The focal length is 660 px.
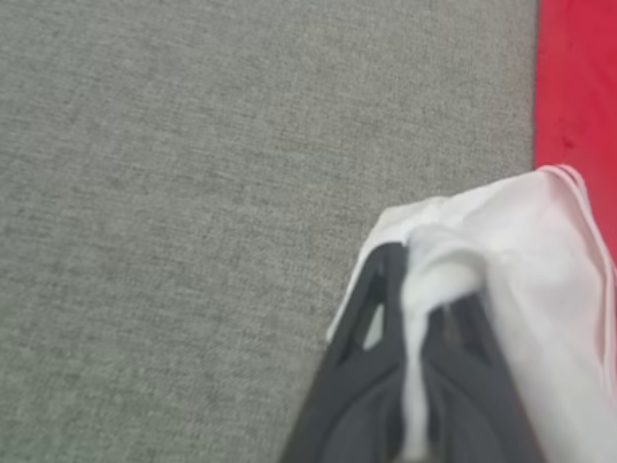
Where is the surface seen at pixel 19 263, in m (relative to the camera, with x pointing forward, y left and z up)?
(0.181, 0.072, -0.008)

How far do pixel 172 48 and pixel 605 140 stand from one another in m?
0.166

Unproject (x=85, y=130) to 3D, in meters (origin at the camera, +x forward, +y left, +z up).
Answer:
(0.212, 0.066, 0.031)

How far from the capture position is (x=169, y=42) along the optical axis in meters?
0.247

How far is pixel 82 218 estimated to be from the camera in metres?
0.191

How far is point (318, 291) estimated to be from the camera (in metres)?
0.185

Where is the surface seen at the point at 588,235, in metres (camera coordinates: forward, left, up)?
(0.203, -0.091, -0.001)

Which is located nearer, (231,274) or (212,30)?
(231,274)

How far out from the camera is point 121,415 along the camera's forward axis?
0.161 meters

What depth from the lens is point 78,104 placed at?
21.9cm

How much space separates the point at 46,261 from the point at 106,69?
7.9 centimetres

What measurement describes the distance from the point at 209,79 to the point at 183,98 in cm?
1.4

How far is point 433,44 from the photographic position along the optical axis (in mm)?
277

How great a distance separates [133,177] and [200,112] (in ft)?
0.118

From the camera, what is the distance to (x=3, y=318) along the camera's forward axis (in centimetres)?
17.1

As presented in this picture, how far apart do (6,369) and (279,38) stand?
6.07 inches

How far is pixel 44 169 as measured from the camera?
7.90 inches

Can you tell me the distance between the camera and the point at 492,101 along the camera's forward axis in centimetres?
25.4

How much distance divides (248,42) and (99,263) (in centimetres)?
11.2
